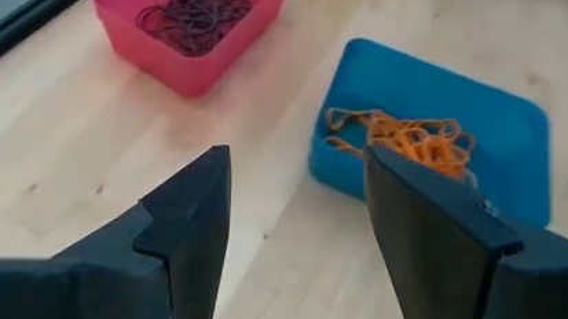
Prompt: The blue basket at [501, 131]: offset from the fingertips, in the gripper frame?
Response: Move 218 mm to the right, 118 mm down and 283 mm forward.

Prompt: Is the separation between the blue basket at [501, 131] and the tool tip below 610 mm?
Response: Yes.

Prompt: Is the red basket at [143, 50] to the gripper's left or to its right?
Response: Should be left.

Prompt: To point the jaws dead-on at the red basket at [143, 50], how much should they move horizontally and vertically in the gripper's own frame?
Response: The sideways and vertical offset from the gripper's axis to the red basket at [143, 50] is 112 mm to the left and 42 mm down.

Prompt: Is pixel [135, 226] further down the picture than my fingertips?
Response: Yes.

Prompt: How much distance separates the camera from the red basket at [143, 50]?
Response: Close to 396 mm.

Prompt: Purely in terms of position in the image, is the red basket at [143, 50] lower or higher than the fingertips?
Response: The red basket at [143, 50] is higher in the image.

